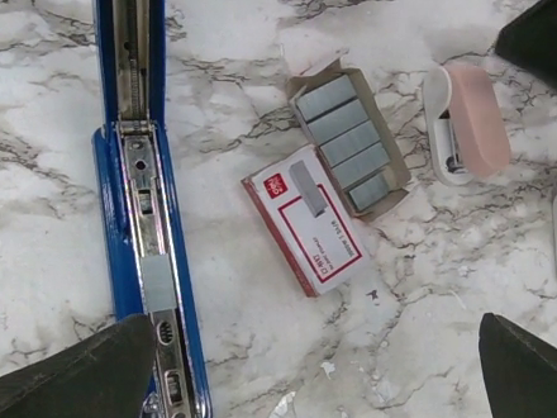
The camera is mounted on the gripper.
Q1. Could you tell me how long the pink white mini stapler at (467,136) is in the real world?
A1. I'd put the pink white mini stapler at (467,136) at 64 mm.

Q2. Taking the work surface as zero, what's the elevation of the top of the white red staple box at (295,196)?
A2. Its top is 17 mm up.

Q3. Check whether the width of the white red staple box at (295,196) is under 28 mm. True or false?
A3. False.

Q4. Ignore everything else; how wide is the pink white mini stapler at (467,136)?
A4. Something like 42 mm.

